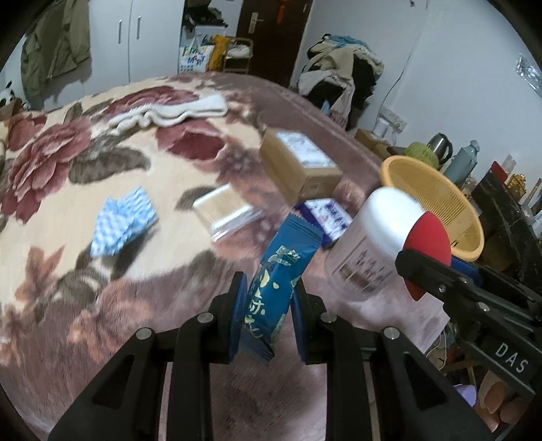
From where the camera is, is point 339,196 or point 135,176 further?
point 339,196

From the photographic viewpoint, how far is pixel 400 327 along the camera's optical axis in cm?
24.6

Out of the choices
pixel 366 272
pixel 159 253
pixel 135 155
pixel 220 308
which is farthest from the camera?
pixel 135 155

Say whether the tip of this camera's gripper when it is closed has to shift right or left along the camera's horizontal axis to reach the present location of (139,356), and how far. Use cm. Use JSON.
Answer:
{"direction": "left", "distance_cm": 4.5}

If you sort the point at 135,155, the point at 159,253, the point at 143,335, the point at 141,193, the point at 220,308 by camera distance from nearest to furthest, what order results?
the point at 143,335, the point at 220,308, the point at 159,253, the point at 141,193, the point at 135,155

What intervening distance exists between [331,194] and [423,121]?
139.7cm

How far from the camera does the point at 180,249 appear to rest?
28.4cm

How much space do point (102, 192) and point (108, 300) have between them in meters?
0.23

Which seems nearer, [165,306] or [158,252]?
[165,306]

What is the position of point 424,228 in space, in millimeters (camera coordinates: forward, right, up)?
(107, 98, -1)

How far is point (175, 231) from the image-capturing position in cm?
29.9

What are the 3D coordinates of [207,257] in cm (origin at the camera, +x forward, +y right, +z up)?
(28.2, -8.8, -4.3)

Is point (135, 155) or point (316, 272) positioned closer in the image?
point (316, 272)

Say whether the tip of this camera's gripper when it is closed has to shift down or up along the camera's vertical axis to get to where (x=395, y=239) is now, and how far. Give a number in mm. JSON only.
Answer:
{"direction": "up", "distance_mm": 22}

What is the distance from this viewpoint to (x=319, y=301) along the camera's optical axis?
9.2 cm

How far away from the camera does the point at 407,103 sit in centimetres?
114.2

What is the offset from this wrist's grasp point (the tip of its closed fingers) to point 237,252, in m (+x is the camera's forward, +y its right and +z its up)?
(0.163, -0.047, -0.001)

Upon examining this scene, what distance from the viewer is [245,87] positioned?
0.70 meters

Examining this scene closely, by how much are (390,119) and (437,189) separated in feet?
4.39

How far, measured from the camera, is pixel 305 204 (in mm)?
362

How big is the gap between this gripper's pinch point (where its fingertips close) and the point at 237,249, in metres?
0.17

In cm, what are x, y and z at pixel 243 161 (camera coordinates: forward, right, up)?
(43.3, -5.9, 14.0)

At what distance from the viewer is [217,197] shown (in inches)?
12.79

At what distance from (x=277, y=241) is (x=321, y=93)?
1653 millimetres

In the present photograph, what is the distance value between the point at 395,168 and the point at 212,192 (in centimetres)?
38.0

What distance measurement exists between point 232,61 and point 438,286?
186.9cm

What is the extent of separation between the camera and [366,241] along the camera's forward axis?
8.46 inches
